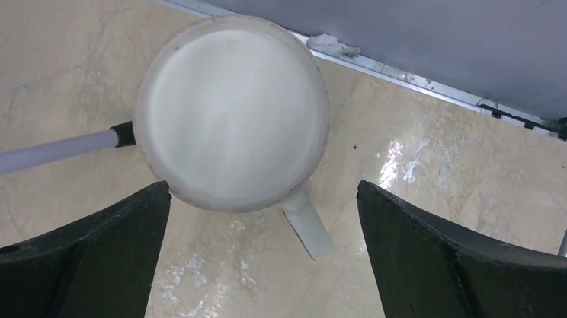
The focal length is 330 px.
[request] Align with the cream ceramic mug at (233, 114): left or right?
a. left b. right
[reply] a
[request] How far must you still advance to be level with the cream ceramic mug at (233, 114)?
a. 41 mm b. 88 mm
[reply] a
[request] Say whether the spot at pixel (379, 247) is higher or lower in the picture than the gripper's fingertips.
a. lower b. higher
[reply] a
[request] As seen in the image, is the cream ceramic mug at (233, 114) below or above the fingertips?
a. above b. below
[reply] a
